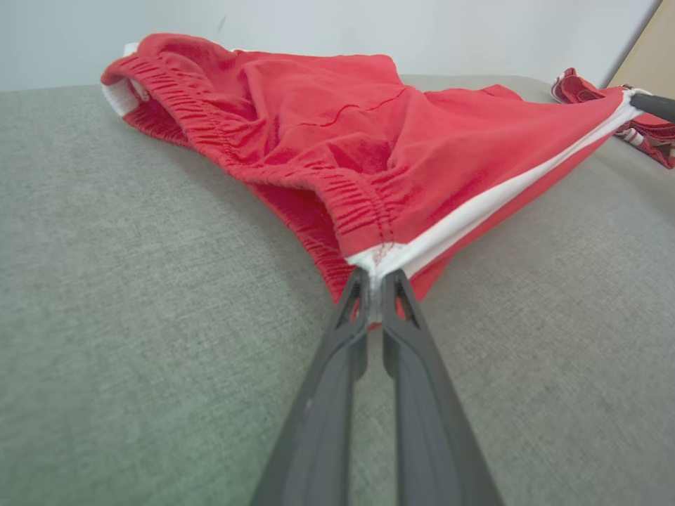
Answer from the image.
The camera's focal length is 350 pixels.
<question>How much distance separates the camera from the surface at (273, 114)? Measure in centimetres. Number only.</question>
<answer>17.7</answer>
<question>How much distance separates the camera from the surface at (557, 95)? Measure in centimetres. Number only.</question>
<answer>39.8</answer>
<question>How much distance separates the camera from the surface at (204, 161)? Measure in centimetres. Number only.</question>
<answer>17.1</answer>
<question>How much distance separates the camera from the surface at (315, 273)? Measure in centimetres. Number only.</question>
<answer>13.5</answer>
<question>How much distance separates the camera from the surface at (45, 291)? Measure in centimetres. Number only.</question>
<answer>11.2</answer>
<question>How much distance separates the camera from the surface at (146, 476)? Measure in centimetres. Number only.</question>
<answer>8.6</answer>
